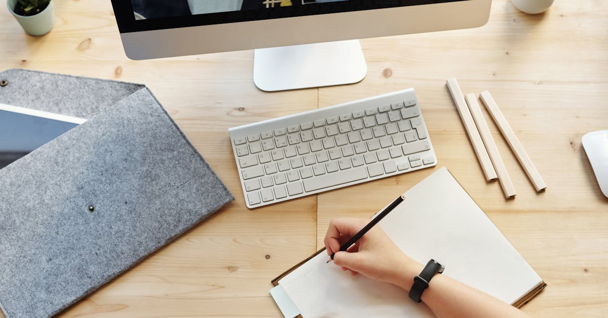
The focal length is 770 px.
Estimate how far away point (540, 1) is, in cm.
124.2
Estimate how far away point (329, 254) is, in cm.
104.2
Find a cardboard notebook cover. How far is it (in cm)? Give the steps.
Location: (321, 250)
Edges: (273, 279), (545, 284)
Apparent size = √((545 - 273)² + (284 - 279)²) = 272 px
Physical size ≈ 36.3 cm
Distance from the camera = focal length · physical size / apparent size = 770 · 36.3 / 272 = 102.8 cm
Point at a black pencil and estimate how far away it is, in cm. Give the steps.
Location: (369, 226)
Edges: (326, 263), (404, 196)
Apparent size = √((404 - 326)² + (263 - 196)²) = 103 px
Physical size ≈ 13.5 cm
Distance from the camera = focal length · physical size / apparent size = 770 · 13.5 / 103 = 100.9 cm
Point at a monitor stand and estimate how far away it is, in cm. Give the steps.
Location: (309, 65)
Edges: (253, 71), (364, 60)
Apparent size = √((364 - 253)² + (71 - 60)²) = 112 px
Physical size ≈ 17.3 cm
Distance from the camera = focal length · physical size / apparent size = 770 · 17.3 / 112 = 118.9 cm
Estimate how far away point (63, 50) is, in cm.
122.3
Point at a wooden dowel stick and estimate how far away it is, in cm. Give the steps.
Location: (490, 146)
Edges: (468, 94), (511, 196)
Apparent size = √((511 - 468)² + (196 - 94)²) = 111 px
Physical size ≈ 16.3 cm
Distance from the camera = focal length · physical size / apparent size = 770 · 16.3 / 111 = 113.1 cm
